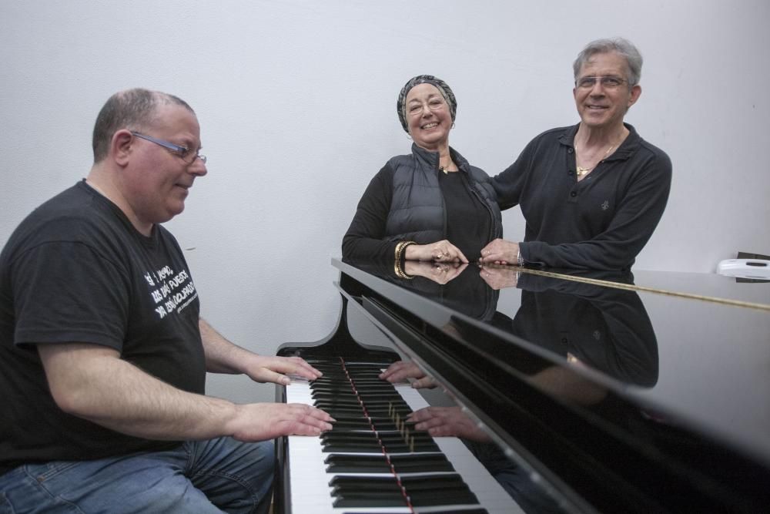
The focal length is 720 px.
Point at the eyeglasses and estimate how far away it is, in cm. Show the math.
Position in the image: (174, 149)
Edges: (131, 131), (205, 161)
Apparent span = sqrt((205 - 131)^2 + (161 - 131)^2) = 80 px
Physical span ≈ 15.0 cm
Distance = focal length * physical span / apparent span = 720 * 15.0 / 80 = 135.0 cm
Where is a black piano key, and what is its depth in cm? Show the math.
Position in the image: (371, 500)
Edges: (332, 504), (405, 499)
Apparent span = sqrt((405 - 332)^2 + (504 - 499)^2) = 73 px
Physical span ≈ 10.5 cm
Distance = focal length * physical span / apparent span = 720 * 10.5 / 73 = 103.6 cm
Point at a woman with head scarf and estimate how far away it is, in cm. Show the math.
Position in the image: (425, 192)
Edges: (406, 277), (442, 81)
Apparent span = sqrt((442 - 406)^2 + (277 - 81)^2) = 199 px
Physical span ≈ 53.9 cm
Distance = focal length * physical span / apparent span = 720 * 53.9 / 199 = 195.0 cm
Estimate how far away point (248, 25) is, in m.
2.15
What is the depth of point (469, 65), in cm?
242.4
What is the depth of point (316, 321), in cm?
228.6
